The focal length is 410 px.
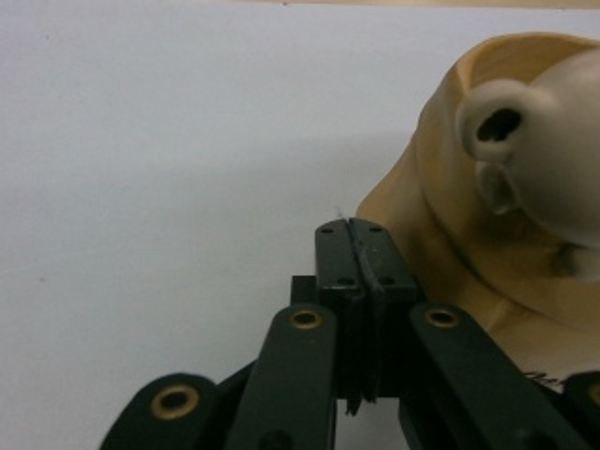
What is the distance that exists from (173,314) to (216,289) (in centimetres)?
1.5

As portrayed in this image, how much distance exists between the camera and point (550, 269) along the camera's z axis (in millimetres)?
65

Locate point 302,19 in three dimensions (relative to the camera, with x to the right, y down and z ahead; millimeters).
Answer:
(2, -118, 234)

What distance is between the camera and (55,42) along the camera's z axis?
195 mm

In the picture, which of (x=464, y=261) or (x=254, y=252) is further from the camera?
(x=254, y=252)

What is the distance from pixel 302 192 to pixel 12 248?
9.9cm

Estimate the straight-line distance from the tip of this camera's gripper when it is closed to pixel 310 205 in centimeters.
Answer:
4.8

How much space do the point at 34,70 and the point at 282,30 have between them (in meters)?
0.121

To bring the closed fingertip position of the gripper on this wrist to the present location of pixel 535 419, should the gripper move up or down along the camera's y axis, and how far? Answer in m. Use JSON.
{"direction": "down", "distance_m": 0.016}

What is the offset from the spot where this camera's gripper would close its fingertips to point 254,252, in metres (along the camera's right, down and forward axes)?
(-0.030, 0.002, 0.029)

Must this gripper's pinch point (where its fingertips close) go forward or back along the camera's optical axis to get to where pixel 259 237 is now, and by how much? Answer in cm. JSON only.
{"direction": "forward", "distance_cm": 3.3}

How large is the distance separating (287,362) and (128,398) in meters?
0.073

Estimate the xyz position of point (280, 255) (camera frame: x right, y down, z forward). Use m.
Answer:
(-0.007, 0.011, 0.143)

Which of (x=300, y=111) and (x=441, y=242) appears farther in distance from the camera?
(x=300, y=111)

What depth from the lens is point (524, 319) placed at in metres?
0.074

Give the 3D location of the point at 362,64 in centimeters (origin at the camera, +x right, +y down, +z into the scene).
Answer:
(3.4, -8.5, 21.5)

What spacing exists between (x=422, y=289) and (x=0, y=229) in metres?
0.134

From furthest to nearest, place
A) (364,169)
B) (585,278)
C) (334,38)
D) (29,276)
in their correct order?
(334,38) → (364,169) → (29,276) → (585,278)

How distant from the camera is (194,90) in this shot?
187 mm

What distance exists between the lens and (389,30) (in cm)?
23.9

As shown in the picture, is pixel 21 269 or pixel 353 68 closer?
pixel 21 269

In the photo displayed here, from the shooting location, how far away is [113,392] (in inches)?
4.41

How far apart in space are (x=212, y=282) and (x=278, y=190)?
0.149 ft

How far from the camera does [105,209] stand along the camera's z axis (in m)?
0.145

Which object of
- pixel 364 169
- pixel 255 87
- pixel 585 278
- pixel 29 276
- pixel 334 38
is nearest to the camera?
pixel 585 278

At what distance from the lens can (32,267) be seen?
13.0 cm

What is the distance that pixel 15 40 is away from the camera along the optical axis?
19.2 centimetres
